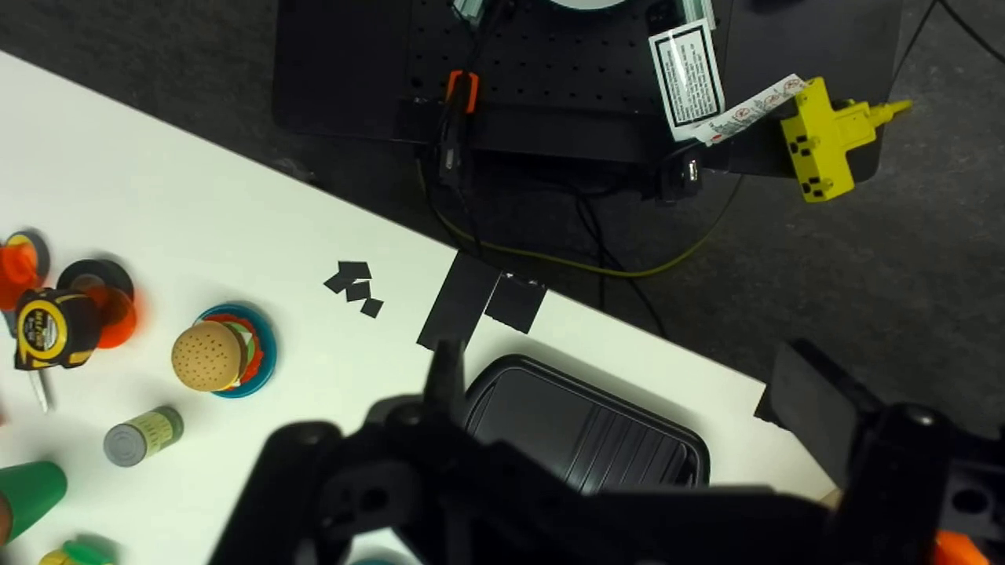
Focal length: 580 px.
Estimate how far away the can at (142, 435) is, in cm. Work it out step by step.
Physical size ≈ 4.1 cm
Opposite edges: (135, 417), (151, 455)
Size in pixels = √((151 − 135)² + (455 − 417)²) = 41 px
Depth = focal length × physical size / size in pixels = 580 × 4.1 / 41 = 58.0 cm
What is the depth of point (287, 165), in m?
1.44
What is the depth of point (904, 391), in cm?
139.6
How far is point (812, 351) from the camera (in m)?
0.14
